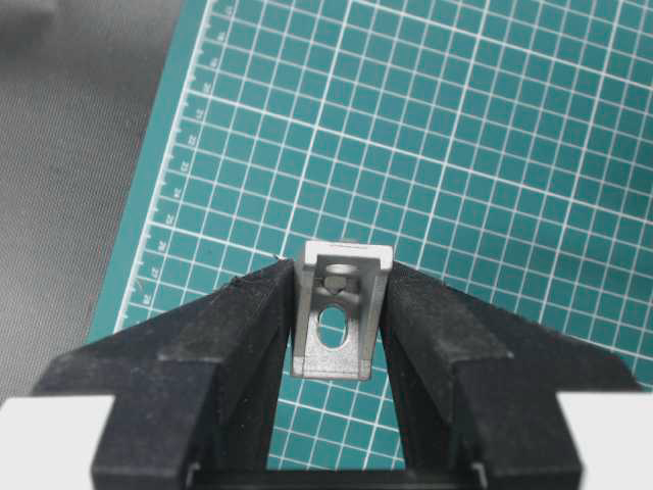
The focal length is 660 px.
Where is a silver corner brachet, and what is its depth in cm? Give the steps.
Pixel: (324, 278)
Edges: (297, 308), (379, 313)
Apparent size = √((379 - 297)² + (313 - 308)²) = 82 px
True size ≈ 1.8 cm
Distance = focal length · true size / apparent size = 660 · 1.8 / 82 = 14.5 cm
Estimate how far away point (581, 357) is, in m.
0.08
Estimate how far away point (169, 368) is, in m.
0.08
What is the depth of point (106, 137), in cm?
23.5
